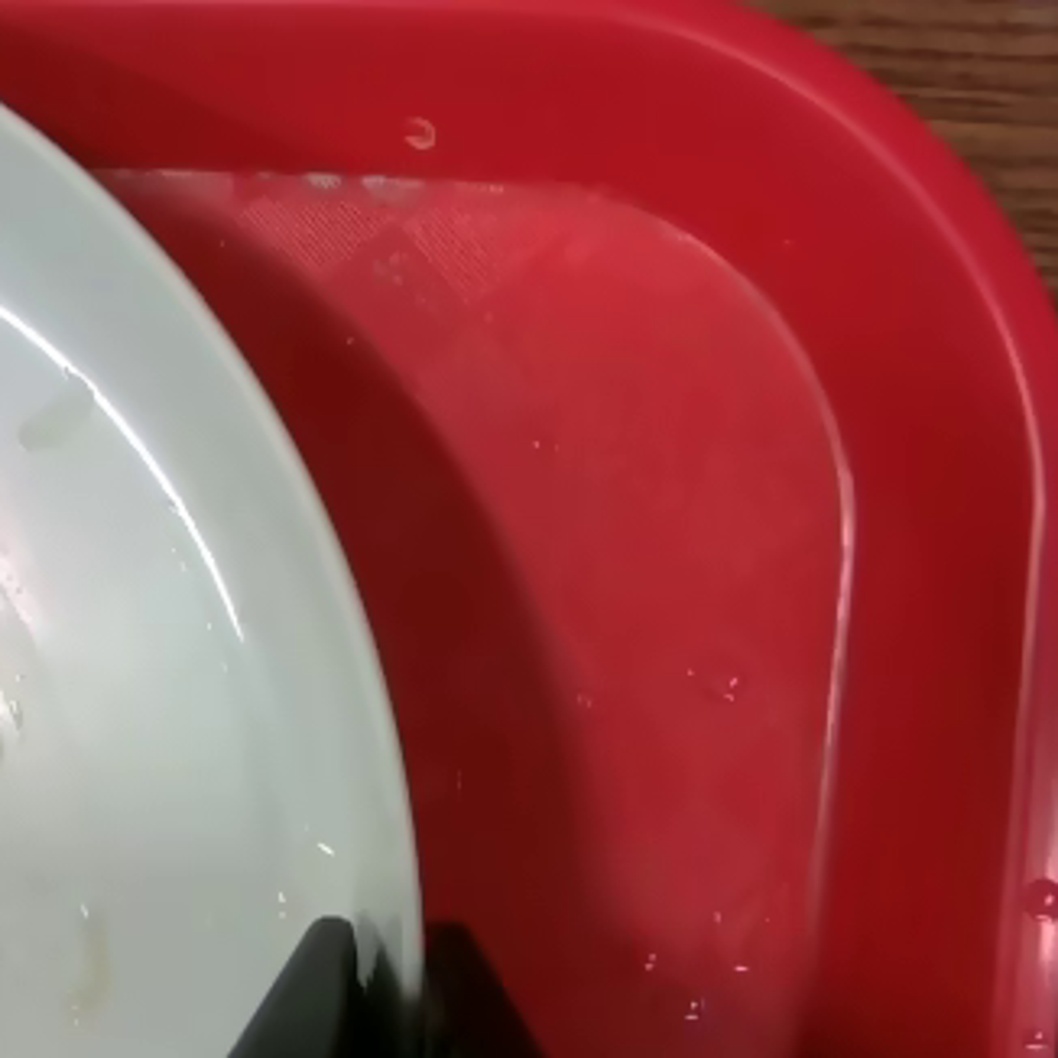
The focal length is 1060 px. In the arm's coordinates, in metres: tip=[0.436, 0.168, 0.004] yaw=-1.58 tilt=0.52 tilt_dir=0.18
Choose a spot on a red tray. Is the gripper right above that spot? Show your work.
Red tray: at (725, 585)
Going straight down, the gripper lands at: (392, 955)
Offset right in the picture: about 0.032 m
Offset up in the picture: about 0.034 m
Picture right, in the arm's axes = (cos(yaw), sin(yaw)) = (cos(-1.58), sin(-1.58)) = (-0.009, -1.000)
Picture up, in the arm's axes = (-sin(yaw), cos(yaw)) = (1.000, -0.009)
Move = offset right * picture right + offset up * picture up = 0.032 * (-0.009, -1.000) + 0.034 * (1.000, -0.009) = (0.034, -0.032) m
New position = tip + move = (0.436, 0.168) + (0.034, -0.032) = (0.470, 0.136) m
Length of the move = sqrt(0.034^2 + (-0.032)^2) = 0.047 m
Lined up (within 0.02 m)? 0.047 >= 0.02, so no
